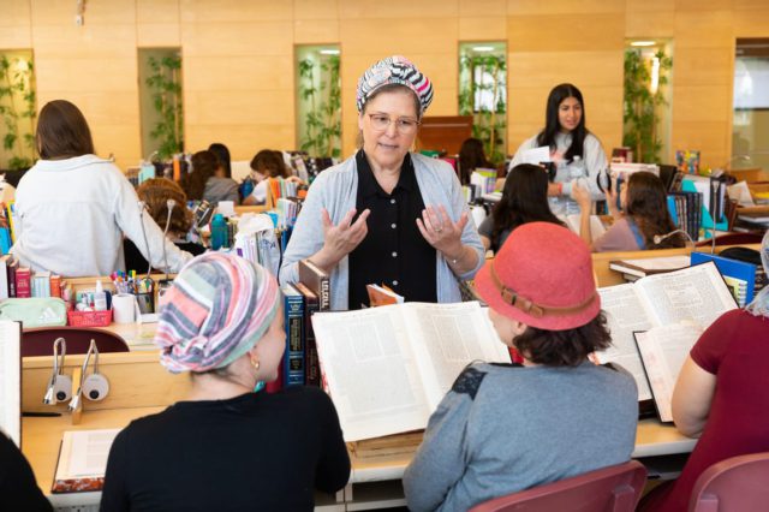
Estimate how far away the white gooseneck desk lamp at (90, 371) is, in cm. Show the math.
Opposite edges: (94, 339), (70, 410)
Actual size: about 20.2 cm
Size in pixels = sqrt((94 - 70)^2 + (410 - 339)^2) = 75 px
Focal length: about 910 px
Distance = focal length * actual size / size in pixels = 910 * 20.2 / 75 = 245.1 cm
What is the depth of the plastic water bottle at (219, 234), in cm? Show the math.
Opposite edges: (218, 213), (218, 249)
Actual size: about 21.4 cm
Size in pixels = 249 - 213 = 36 px
Distance = focal length * actual size / size in pixels = 910 * 21.4 / 36 = 540.9 cm
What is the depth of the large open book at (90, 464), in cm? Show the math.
Opposite edges: (52, 492), (120, 429)
Actual size: about 21.4 cm
Size in pixels = sqrt((120 - 52)^2 + (492 - 429)^2) = 93 px
Distance = focal length * actual size / size in pixels = 910 * 21.4 / 93 = 209.4 cm
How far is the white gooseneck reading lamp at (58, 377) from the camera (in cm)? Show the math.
Opposite edges: (64, 338), (52, 405)
Actual size: about 18.3 cm
Size in pixels = sqrt((64 - 52)^2 + (405 - 338)^2) = 68 px
Distance = focal length * actual size / size in pixels = 910 * 18.3 / 68 = 244.9 cm
